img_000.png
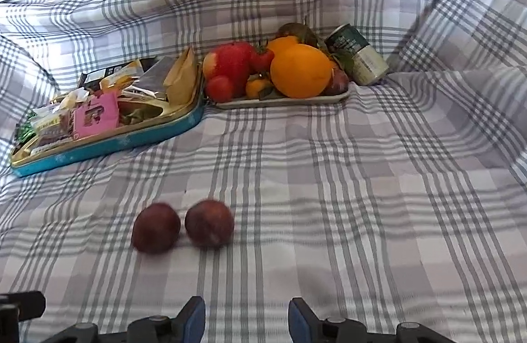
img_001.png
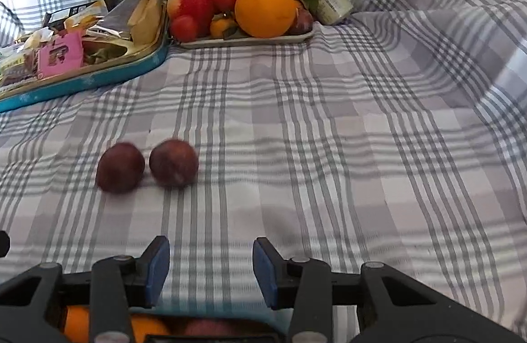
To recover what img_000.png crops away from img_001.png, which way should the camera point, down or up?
down
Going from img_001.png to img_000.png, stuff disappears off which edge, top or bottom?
bottom
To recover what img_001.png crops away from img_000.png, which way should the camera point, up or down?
up
